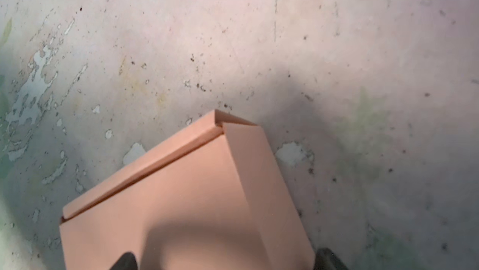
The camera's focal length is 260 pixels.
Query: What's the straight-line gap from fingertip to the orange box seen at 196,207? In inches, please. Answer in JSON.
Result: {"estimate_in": 0.9}
